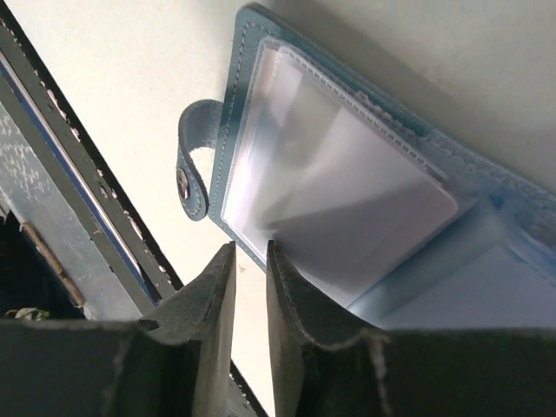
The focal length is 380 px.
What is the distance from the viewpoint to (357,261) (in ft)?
0.378

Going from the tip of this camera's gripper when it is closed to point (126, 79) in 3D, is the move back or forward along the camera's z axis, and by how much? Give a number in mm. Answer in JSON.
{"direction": "forward", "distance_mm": 23}

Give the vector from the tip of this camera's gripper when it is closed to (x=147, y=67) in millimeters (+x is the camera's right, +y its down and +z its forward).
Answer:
(-45, -77, 7)

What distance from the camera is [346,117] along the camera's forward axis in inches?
3.66

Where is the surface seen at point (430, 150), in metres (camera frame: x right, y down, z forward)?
(0.034, -0.013, 0.086)

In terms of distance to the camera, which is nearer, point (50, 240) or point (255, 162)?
point (255, 162)

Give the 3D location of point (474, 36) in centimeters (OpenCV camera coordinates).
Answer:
(3.9, -3.5, 7.7)

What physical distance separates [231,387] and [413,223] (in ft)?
0.878

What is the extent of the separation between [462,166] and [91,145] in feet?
0.777

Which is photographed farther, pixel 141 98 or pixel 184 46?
pixel 141 98

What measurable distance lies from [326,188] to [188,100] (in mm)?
74

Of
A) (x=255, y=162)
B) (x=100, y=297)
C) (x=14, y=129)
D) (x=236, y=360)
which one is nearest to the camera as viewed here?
(x=255, y=162)

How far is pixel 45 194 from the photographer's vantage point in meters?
0.392

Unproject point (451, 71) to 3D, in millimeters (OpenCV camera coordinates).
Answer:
(37, -30, 83)

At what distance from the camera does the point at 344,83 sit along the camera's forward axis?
0.300 ft

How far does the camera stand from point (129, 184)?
23.6cm

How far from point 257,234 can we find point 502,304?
0.282 feet

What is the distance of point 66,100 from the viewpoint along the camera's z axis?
236mm

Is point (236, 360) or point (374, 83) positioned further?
point (236, 360)

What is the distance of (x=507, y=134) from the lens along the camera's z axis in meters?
0.082

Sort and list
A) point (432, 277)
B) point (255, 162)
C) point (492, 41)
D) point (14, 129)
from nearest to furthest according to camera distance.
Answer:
point (492, 41) → point (432, 277) → point (255, 162) → point (14, 129)

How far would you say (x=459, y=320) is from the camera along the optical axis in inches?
3.81

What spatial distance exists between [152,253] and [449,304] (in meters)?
0.219

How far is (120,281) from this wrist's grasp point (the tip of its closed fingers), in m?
0.262

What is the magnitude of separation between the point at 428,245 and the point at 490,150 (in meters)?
0.026

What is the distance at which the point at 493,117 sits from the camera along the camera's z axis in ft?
0.271

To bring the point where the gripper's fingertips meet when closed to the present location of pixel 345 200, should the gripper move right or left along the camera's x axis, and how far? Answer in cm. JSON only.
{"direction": "right", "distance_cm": 3.0}
